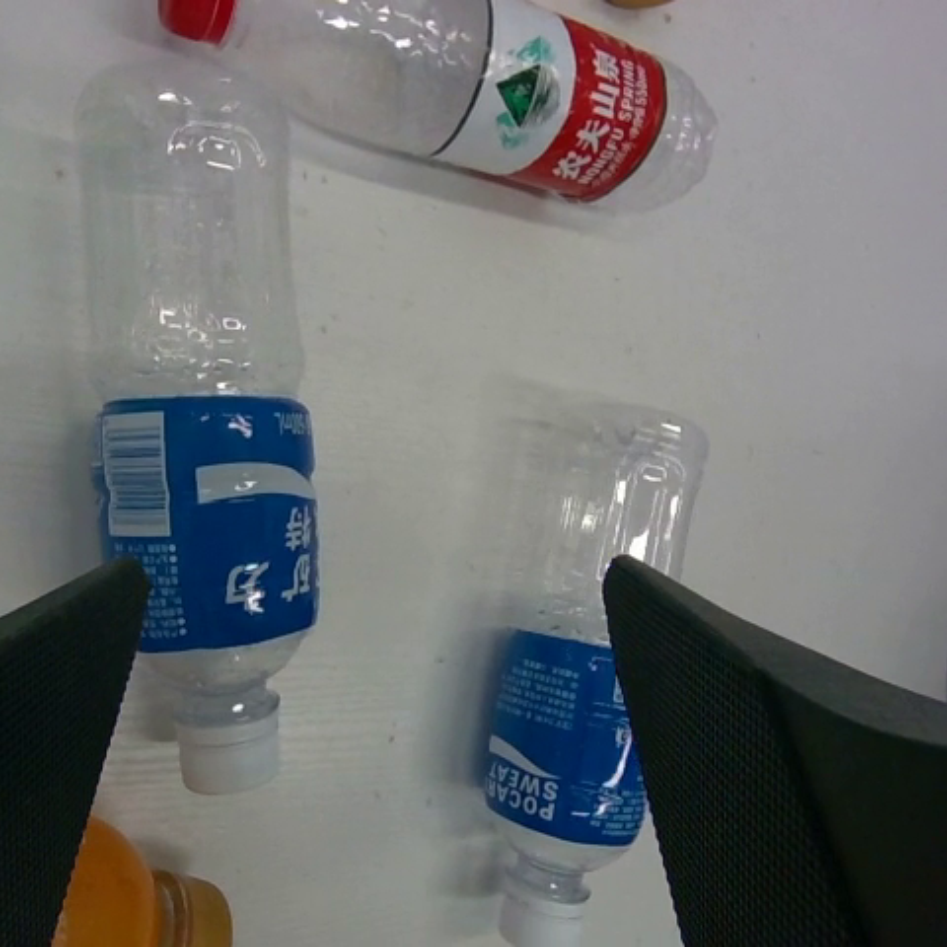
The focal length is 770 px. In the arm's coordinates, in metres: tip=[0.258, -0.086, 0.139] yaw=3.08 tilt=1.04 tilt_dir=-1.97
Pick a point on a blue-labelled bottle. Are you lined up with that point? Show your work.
Blue-labelled bottle: pixel (208, 531)
Where the gripper would land if lowered straight down: (245, 593)
Error right in the image ≈ -0.010 m
Error up in the image ≈ 0.016 m
Image right, in the arm's axes = (cos(yaw), sin(yaw)) = (cos(3.08), sin(3.08)) = (-0.998, 0.062)
Image up, in the arm's axes = (-sin(yaw), cos(yaw)) = (-0.062, -0.998)
Move = error right × image right + error up × image up = -0.010 × (-0.998, 0.062) + 0.016 × (-0.062, -0.998) = (0.009, -0.017) m
New position = tip + move = (0.258, -0.086) + (0.009, -0.017) = (0.267, -0.103) m
Length of the move = √(0.009² + (-0.017)²) = 0.019 m
Lined up (within 0.02 m)? 0.019 < 0.02, so yes
